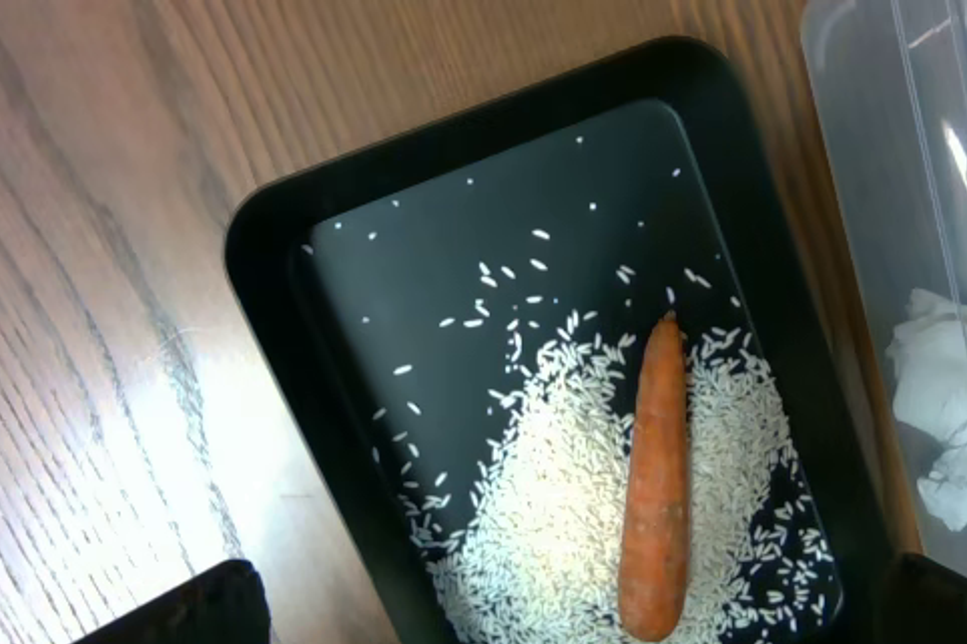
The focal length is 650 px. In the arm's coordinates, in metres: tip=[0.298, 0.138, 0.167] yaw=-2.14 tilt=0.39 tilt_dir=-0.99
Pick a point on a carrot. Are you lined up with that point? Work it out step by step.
Carrot: at (657, 504)
Spot straight below the gripper: (493, 401)
Gap right in the image ≈ 0.062 m
Gap up in the image ≈ -0.038 m
Image right, in the arm's axes = (cos(yaw), sin(yaw)) = (cos(-2.14), sin(-2.14)) = (-0.539, -0.842)
Image up, in the arm's axes = (-sin(yaw), cos(yaw)) = (0.842, -0.539)
Move = gap right * image right + gap up * image up = 0.062 * (-0.539, -0.842) + (-0.038) * (0.842, -0.539) = (-0.065, -0.032) m
New position = tip + move = (0.298, 0.138) + (-0.065, -0.032) = (0.233, 0.106) m
Length of the move = sqrt((-0.065)^2 + (-0.032)^2) = 0.072 m
Lined up (within 0.02 m)? 0.072 >= 0.02, so no
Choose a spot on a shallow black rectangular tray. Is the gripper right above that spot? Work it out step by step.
Shallow black rectangular tray: at (653, 93)
Spot straight below the gripper: (493, 401)
Gap right in the image ≈ 0.063 m
Gap up in the image ≈ 0.124 m
Image right, in the arm's axes = (cos(yaw), sin(yaw)) = (cos(-2.14), sin(-2.14)) = (-0.539, -0.842)
Image up, in the arm's axes = (-sin(yaw), cos(yaw)) = (0.842, -0.539)
Move = gap right * image right + gap up * image up = 0.063 * (-0.539, -0.842) + 0.124 * (0.842, -0.539) = (0.070, -0.120) m
New position = tip + move = (0.298, 0.138) + (0.070, -0.120) = (0.368, 0.018) m
Length of the move = sqrt(0.070^2 + (-0.120)^2) = 0.139 m
Lined up (within 0.02 m)? 0.139 >= 0.02, so no
